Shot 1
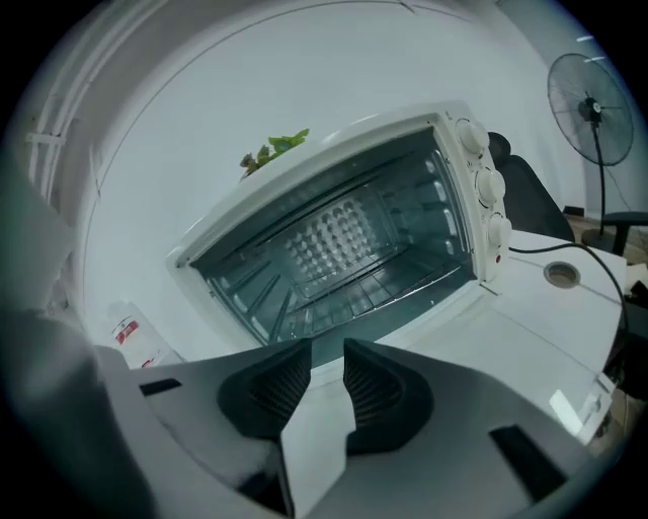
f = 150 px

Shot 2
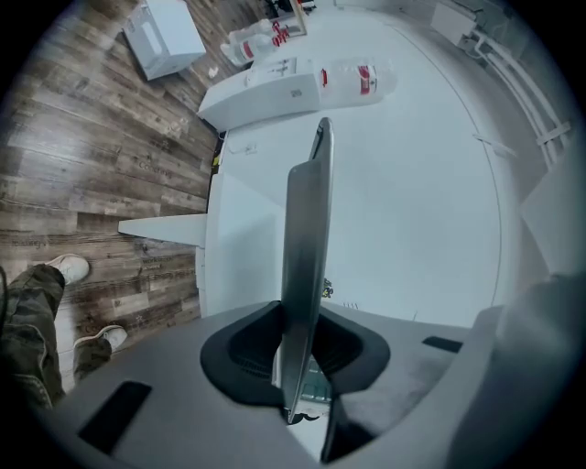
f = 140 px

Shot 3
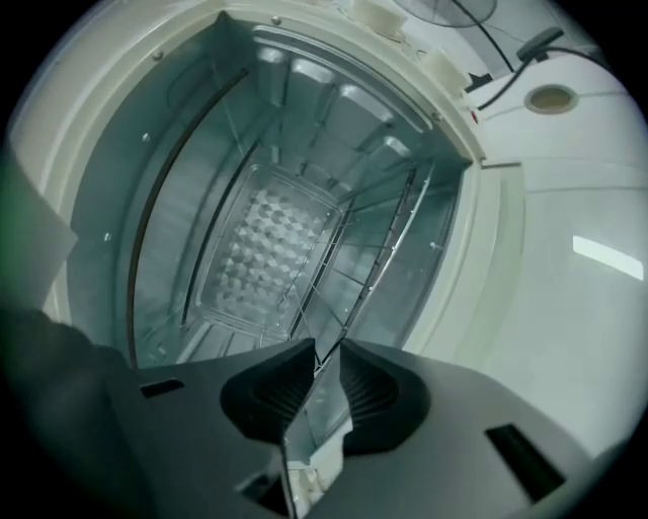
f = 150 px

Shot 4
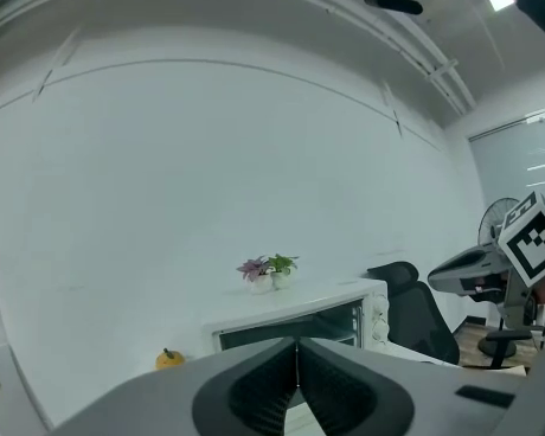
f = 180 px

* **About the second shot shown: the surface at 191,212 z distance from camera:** 33 inches
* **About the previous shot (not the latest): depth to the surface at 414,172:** 5 inches
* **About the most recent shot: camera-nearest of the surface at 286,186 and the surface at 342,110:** the surface at 286,186
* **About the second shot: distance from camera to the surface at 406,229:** 23 inches
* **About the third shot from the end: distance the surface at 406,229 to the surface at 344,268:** 15 inches
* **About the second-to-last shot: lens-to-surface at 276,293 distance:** 12 inches
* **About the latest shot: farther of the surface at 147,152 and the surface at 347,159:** the surface at 347,159
